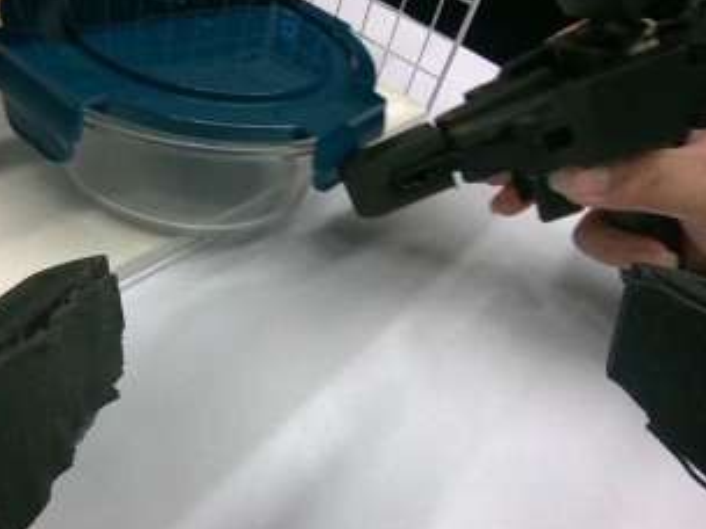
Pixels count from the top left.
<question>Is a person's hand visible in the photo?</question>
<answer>Yes, on the right</answer>
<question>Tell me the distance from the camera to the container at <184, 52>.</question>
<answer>~21.2 centimeters</answer>
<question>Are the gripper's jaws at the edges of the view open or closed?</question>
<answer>Open</answer>
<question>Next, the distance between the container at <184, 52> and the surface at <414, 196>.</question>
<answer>~11.7 centimeters</answer>
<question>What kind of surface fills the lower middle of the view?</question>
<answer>A plain white surface</answer>
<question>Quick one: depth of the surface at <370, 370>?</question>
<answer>~21.5 centimeters</answer>
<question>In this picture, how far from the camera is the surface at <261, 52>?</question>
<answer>~22.9 centimeters</answer>
